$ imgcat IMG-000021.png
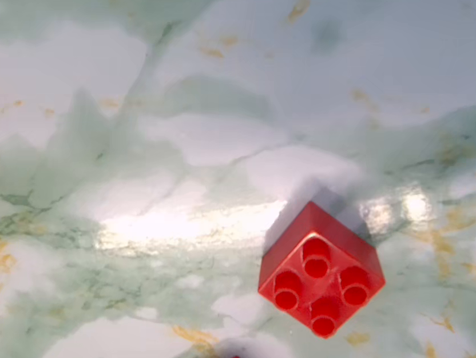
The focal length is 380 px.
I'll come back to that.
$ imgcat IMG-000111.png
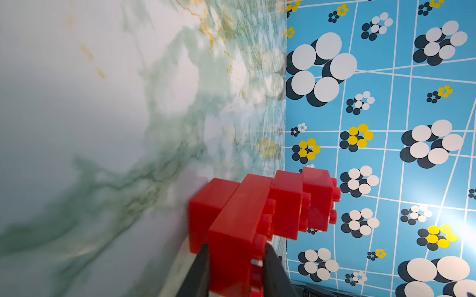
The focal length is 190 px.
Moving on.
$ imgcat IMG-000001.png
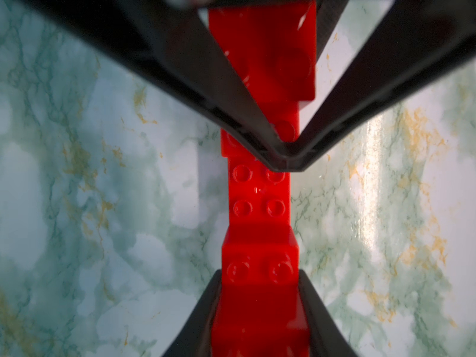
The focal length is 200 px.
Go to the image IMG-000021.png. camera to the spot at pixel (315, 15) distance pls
Depth: 11.8 centimeters.
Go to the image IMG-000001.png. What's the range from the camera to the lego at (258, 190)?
The camera is 9.0 centimeters from the lego at (258, 190).
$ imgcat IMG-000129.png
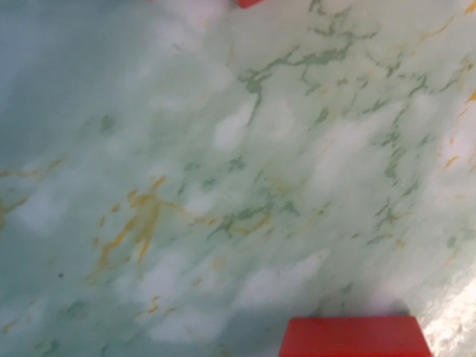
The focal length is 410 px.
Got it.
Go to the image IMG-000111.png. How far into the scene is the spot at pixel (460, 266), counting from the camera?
It's 63.3 centimeters away.
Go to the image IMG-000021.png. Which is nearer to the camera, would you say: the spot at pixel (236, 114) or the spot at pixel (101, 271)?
Going with the spot at pixel (236, 114).
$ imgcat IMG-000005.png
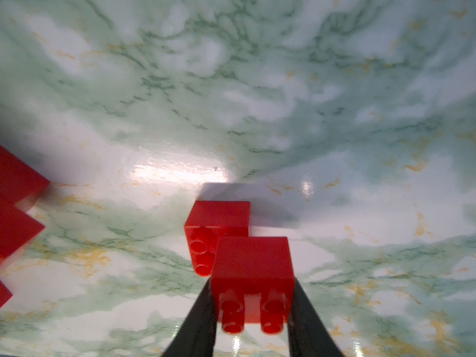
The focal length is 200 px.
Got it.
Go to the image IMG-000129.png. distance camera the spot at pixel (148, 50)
The camera is 10.1 centimeters from the spot at pixel (148, 50).
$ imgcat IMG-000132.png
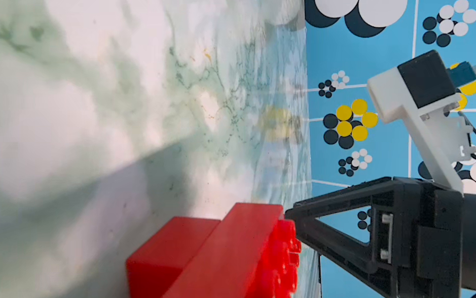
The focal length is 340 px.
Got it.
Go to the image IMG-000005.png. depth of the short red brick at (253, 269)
7.4 centimeters or so.
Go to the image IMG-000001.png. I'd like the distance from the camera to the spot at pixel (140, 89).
That's 13.4 centimeters.
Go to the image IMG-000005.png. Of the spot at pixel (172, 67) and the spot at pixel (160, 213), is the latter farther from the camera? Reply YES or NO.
YES
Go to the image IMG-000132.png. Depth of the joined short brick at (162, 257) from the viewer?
Roughly 10.2 centimeters.
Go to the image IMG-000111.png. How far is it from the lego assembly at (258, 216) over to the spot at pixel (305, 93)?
It comes to 66.3 centimeters.
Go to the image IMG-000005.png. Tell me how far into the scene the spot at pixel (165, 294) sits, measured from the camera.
Close to 15.4 centimeters.
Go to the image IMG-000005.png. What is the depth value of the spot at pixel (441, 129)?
The depth is 8.4 centimeters.
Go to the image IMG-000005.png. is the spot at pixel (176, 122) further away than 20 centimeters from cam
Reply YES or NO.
NO
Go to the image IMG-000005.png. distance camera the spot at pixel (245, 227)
Maybe 9.3 centimeters.
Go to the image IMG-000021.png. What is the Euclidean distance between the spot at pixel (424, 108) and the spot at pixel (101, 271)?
About 13.5 centimeters, straight-line.
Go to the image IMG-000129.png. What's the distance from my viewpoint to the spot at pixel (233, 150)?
Depth: 9.9 centimeters.
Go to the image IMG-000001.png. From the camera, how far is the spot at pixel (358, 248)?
About 14.1 centimeters.
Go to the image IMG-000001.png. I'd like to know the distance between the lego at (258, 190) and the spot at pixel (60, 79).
About 14.7 centimeters, straight-line.
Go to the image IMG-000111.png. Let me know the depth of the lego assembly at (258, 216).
Maybe 9.5 centimeters.
